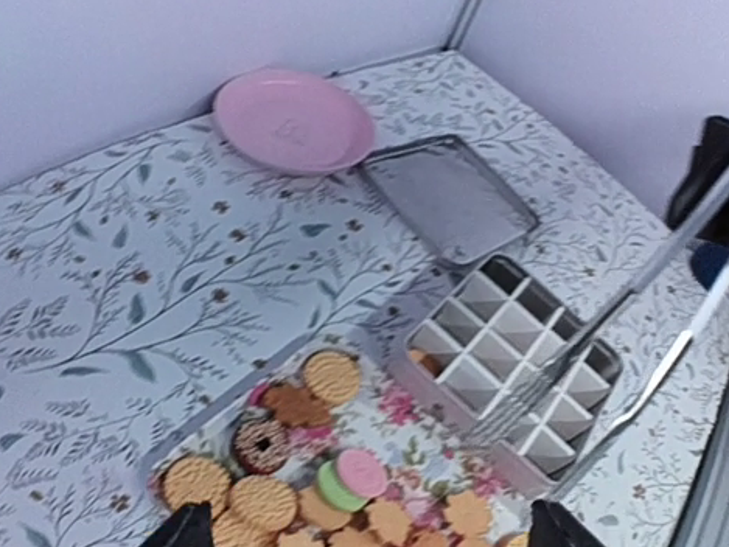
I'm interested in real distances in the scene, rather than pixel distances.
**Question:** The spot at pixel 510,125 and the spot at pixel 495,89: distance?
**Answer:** 10.4 cm

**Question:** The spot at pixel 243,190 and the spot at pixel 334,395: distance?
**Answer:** 24.6 cm

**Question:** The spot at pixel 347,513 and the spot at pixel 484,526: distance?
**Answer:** 11.4 cm

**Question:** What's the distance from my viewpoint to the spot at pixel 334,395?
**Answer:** 42.1 cm

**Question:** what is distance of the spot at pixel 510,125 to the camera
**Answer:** 81.0 cm

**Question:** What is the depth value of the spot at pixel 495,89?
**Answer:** 87.2 cm

